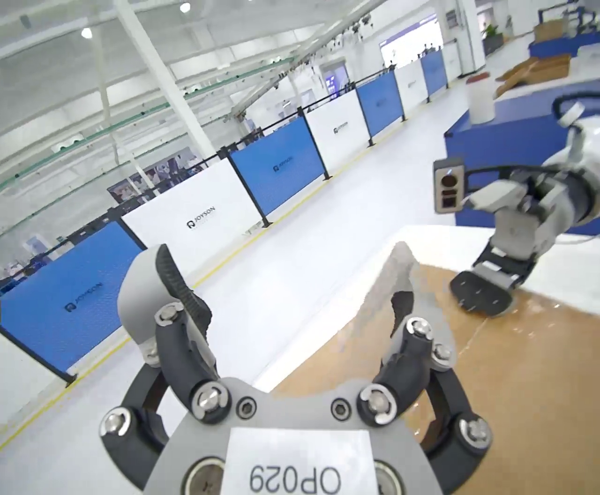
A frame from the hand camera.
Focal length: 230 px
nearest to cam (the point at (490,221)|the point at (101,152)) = point at (490,221)
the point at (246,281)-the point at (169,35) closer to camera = point at (246,281)
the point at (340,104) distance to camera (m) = 3.70
